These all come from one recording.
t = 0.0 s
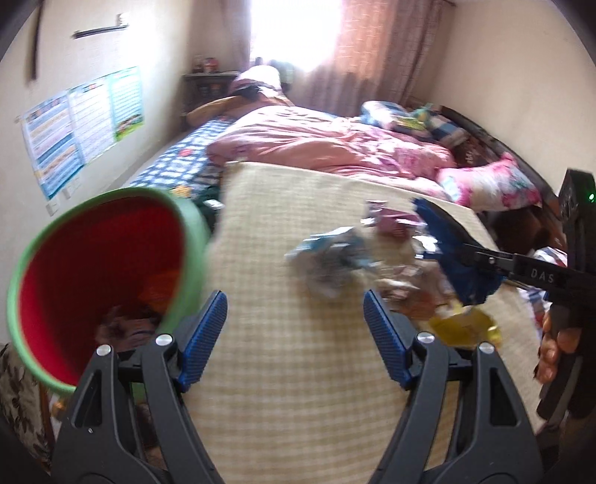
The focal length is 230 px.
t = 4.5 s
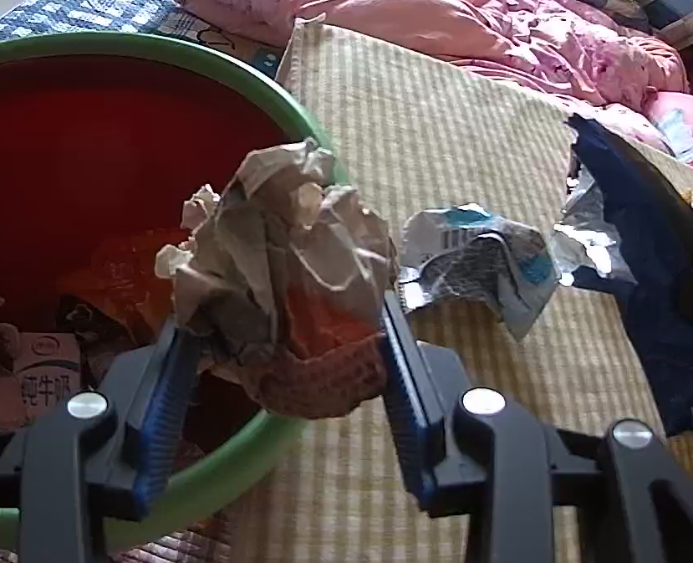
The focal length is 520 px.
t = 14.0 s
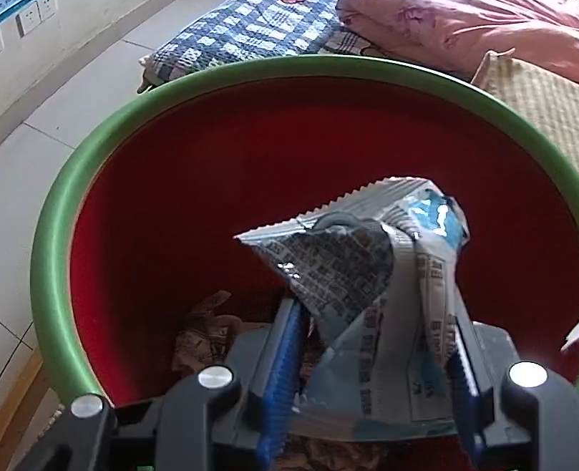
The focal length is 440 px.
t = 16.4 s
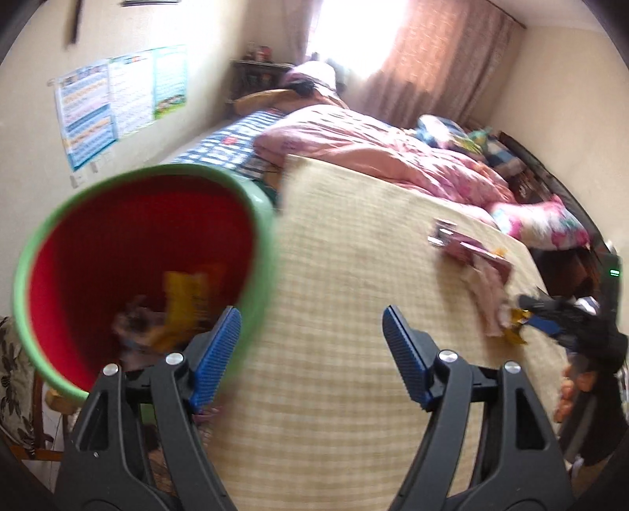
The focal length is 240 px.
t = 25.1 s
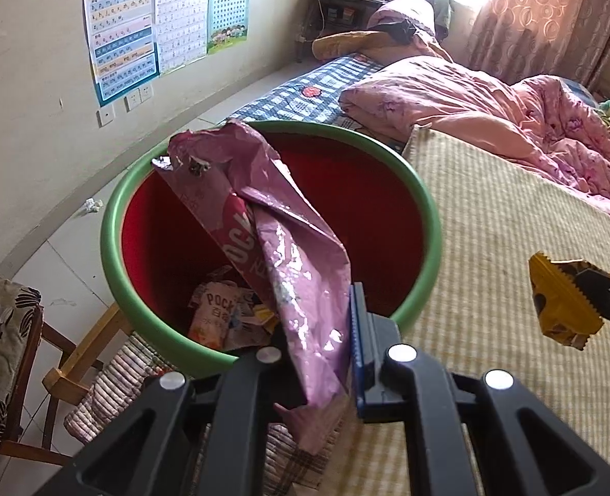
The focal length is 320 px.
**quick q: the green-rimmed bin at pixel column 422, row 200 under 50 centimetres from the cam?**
Yep.

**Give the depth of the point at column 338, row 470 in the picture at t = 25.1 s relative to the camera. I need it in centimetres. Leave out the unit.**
15.9

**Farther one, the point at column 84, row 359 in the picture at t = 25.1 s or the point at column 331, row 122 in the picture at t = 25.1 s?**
point at column 331, row 122 in the picture at t = 25.1 s

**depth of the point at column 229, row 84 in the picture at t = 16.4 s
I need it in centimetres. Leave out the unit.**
214.2

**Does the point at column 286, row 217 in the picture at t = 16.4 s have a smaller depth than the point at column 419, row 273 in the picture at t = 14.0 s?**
Nope.

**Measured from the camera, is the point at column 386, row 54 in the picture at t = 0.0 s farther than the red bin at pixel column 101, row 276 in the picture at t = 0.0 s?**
Yep.

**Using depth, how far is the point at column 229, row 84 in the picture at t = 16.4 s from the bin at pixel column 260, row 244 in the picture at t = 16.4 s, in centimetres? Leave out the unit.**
283.0

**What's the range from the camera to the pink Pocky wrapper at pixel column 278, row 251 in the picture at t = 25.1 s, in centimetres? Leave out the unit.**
11.1

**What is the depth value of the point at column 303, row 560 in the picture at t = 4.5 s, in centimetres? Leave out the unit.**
17.4

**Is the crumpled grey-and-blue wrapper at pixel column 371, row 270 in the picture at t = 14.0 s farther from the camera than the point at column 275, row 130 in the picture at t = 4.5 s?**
Nope.

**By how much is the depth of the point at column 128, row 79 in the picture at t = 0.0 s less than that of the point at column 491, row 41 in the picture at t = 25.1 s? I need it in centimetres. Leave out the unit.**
77.5

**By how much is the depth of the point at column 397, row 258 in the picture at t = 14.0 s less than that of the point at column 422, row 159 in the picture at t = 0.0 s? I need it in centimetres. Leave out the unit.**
107.5

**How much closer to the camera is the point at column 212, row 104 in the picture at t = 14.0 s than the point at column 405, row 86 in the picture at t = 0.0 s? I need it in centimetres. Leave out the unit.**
189.4

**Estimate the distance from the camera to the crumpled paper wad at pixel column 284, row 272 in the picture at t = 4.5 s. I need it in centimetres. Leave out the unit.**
9.9

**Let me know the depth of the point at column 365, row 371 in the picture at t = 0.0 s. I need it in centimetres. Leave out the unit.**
17.7

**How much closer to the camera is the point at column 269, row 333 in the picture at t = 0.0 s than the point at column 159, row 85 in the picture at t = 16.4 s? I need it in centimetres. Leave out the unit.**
102.4

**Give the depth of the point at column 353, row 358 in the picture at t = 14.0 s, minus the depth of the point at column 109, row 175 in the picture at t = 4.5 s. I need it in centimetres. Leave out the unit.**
-17.6

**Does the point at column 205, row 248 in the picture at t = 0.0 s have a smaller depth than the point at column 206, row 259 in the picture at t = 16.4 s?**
Yep.

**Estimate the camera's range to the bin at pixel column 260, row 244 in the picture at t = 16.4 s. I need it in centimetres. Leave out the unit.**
16.3

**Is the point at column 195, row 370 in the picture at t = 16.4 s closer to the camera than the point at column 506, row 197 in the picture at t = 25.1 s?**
Yep.

